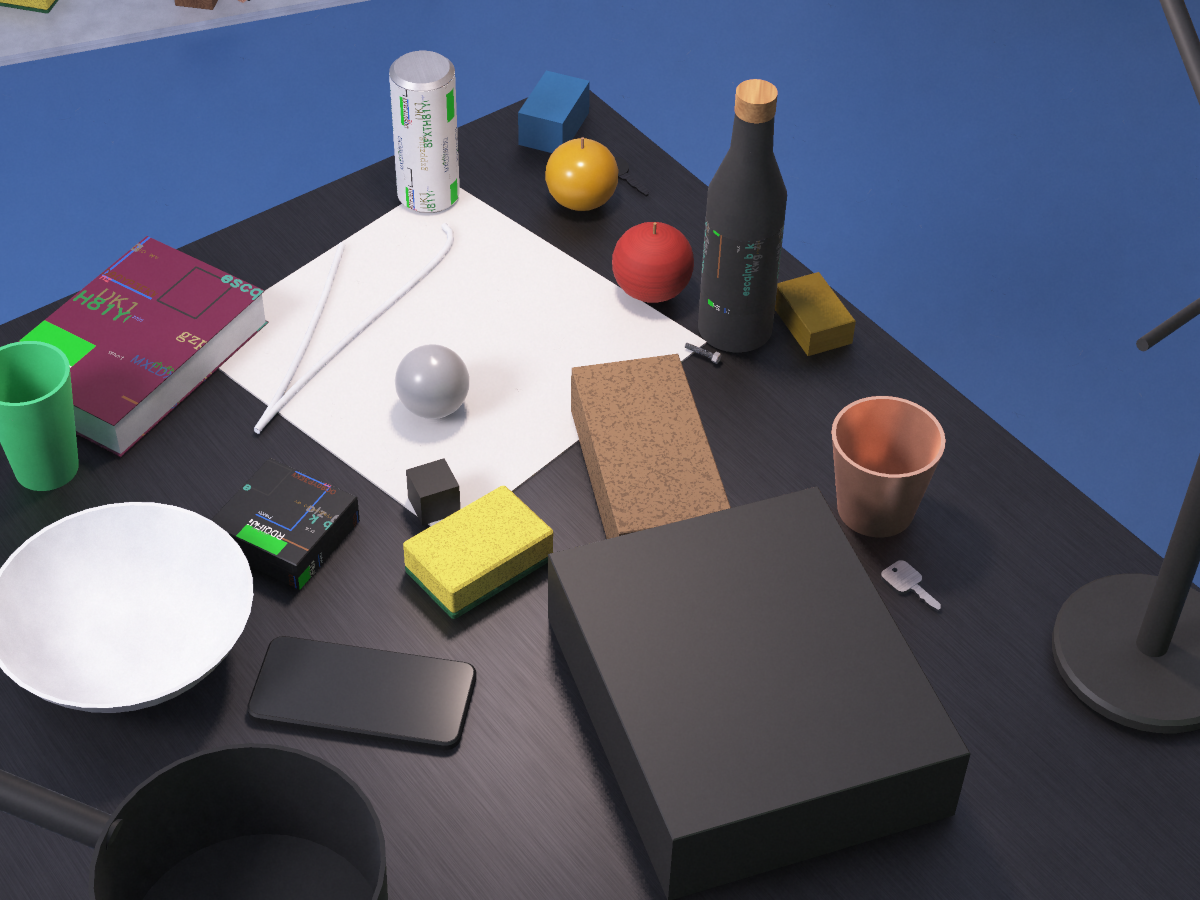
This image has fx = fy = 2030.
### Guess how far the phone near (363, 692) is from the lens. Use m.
1.36 metres

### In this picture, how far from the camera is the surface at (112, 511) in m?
1.42 metres

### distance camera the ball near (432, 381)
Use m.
1.51 metres

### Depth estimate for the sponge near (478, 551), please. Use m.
1.42 metres

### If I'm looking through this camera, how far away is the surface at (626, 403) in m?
1.50 metres

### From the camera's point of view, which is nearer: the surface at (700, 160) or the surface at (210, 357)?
the surface at (210, 357)

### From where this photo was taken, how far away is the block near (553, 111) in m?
1.77 metres

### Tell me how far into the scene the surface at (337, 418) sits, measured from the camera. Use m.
1.55 metres

